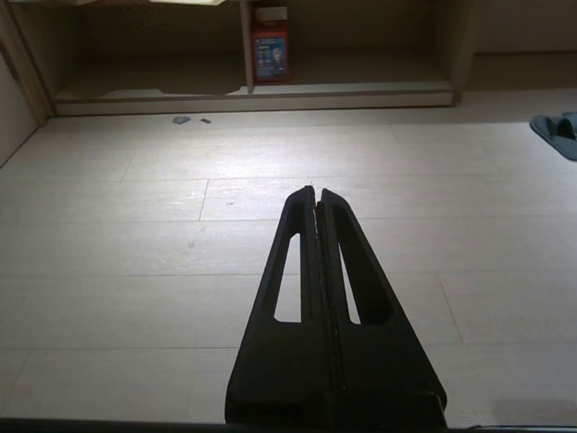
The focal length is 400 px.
| greater camera distance (the surface at (319, 60), the surface at (485, 248)) | surface at (319, 60) |
| straight-line distance the surface at (481, 49) to the surface at (485, 248) (m) | 1.35 |
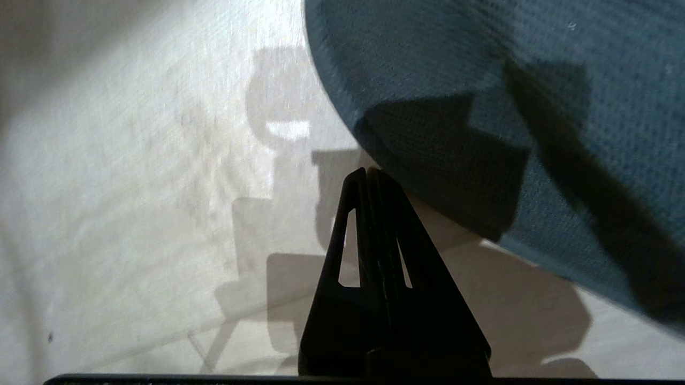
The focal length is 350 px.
| straight-line distance the surface at (417, 172) to the surface at (444, 185) (m) | 0.01 |
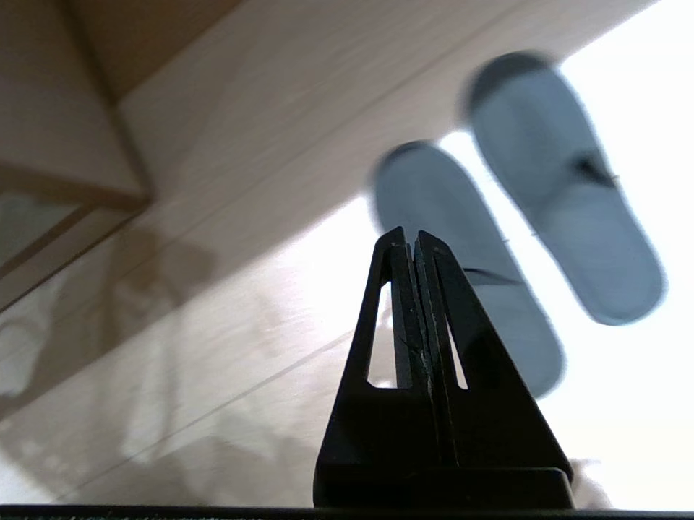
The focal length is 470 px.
| straight-line distance the surface at (557, 70) to the surface at (131, 473) (m) | 0.65 |
